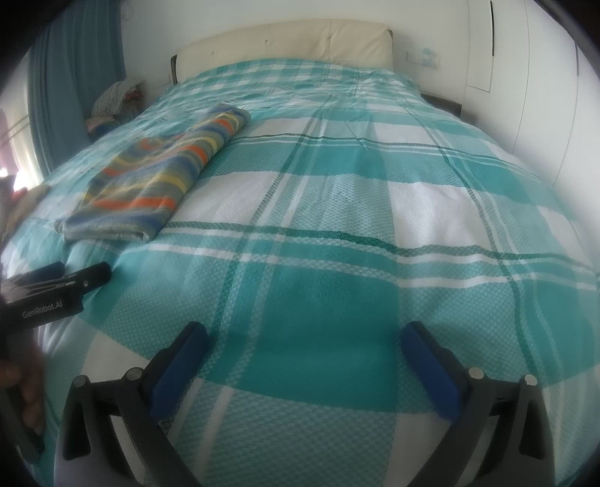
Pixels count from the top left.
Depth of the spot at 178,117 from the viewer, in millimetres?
Approximately 554 millimetres
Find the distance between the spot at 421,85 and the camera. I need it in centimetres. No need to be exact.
Approximately 122 centimetres
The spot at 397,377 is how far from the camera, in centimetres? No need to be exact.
Approximately 8 centimetres
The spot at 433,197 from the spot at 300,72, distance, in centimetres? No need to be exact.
Approximately 133 centimetres
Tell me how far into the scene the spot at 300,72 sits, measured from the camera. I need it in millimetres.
Approximately 1012 millimetres
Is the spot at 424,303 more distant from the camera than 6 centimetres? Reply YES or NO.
YES
